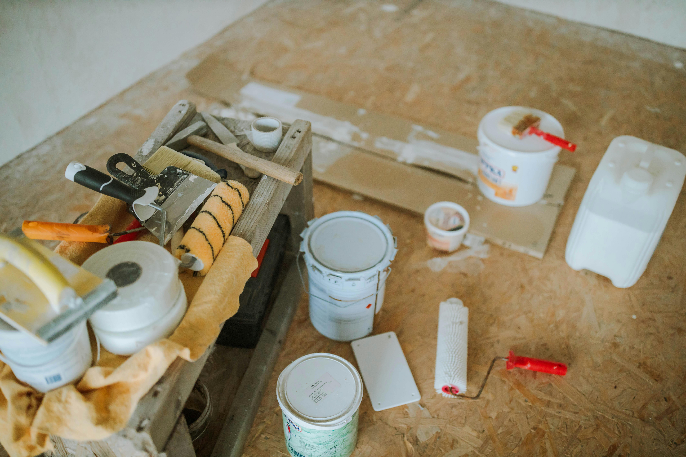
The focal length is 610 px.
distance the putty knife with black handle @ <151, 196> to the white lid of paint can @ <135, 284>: 25 cm.
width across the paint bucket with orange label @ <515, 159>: 28 cm.
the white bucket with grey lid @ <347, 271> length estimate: 29 cm.
